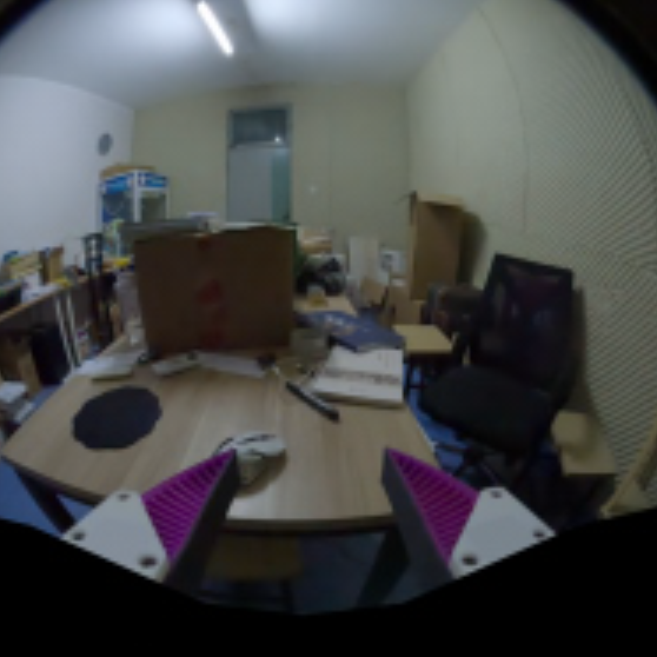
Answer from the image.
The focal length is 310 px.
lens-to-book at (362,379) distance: 63 cm.
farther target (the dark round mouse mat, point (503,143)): Point (503,143).
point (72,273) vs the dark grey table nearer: Dark grey table not visible.
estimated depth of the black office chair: 124 cm.
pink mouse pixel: Not in this picture.
